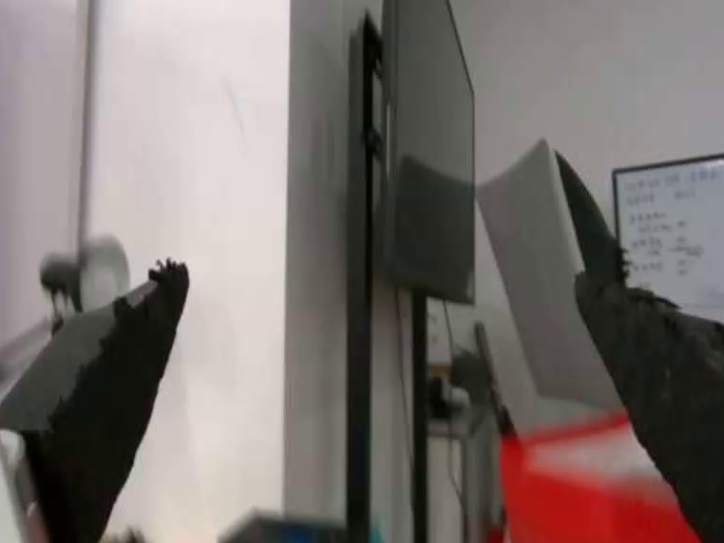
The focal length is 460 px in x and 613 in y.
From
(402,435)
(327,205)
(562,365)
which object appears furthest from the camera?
(562,365)

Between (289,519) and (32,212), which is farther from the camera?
(32,212)

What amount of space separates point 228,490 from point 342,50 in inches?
29.00

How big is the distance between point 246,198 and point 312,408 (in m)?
0.331

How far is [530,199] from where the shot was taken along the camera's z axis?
1521 millimetres

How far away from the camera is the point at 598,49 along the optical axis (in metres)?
2.645

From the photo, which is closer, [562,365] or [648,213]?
[562,365]

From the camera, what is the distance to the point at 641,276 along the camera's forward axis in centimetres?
239.2

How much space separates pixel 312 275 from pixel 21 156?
2.419 feet

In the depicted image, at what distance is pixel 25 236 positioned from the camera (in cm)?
101.8

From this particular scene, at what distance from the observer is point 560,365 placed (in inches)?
67.29

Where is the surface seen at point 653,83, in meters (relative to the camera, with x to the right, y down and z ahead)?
(1.541, -0.750, 2.520)

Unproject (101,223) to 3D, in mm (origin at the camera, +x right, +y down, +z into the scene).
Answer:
(-579, -80, 999)

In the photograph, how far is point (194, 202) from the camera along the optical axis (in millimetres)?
914

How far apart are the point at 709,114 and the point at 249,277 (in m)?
2.567

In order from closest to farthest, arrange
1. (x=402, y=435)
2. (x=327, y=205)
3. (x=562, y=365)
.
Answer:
(x=327, y=205), (x=402, y=435), (x=562, y=365)

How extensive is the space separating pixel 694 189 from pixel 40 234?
269.1cm

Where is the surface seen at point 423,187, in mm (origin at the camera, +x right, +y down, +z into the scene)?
(116, -120, 895)

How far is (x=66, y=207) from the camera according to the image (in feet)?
3.214

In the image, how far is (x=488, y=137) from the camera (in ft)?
9.439

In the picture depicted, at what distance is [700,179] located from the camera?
2.309 m

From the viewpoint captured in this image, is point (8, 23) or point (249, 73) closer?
point (249, 73)

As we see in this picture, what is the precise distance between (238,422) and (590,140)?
2445mm
